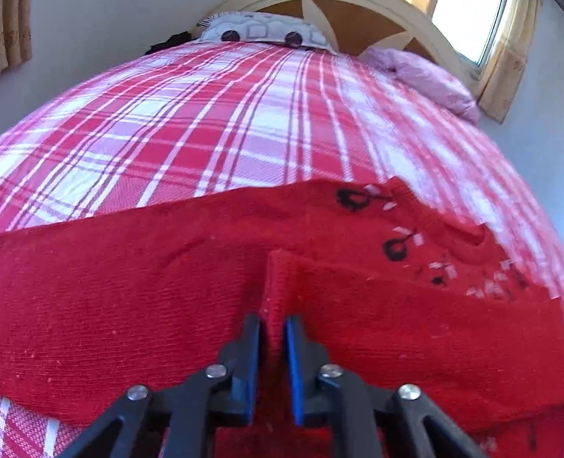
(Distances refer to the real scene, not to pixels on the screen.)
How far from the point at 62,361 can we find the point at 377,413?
0.472 feet

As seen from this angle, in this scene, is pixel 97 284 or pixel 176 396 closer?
pixel 176 396

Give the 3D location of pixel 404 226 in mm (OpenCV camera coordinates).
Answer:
(105, -4, 202)

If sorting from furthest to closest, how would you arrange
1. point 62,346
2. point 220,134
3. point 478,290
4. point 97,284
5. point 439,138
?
point 439,138 > point 220,134 > point 478,290 > point 97,284 > point 62,346

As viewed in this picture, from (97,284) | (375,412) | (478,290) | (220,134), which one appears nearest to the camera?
(375,412)

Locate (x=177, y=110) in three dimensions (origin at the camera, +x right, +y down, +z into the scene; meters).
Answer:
(-0.130, -0.157, 0.284)

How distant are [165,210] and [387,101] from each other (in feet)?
2.006

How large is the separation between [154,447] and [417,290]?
15.9 centimetres

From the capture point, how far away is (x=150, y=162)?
20.5 cm

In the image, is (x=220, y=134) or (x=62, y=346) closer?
(x=62, y=346)

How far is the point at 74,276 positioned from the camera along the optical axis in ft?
0.376

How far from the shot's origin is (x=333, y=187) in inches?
8.03

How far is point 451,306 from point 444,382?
54 mm

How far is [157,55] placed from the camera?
0.568 meters

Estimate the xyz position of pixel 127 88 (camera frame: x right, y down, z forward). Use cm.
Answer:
(-25.6, -25.1, 33.2)

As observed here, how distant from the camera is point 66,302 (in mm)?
103

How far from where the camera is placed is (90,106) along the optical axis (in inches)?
10.83

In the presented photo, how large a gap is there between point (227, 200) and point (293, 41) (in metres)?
1.102

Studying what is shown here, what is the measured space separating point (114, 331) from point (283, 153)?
20.6 centimetres

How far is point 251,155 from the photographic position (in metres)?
0.231

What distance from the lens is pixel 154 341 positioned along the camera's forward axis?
0.104 meters

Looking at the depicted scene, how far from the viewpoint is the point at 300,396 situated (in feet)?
0.207

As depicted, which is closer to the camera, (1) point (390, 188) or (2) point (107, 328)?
(2) point (107, 328)
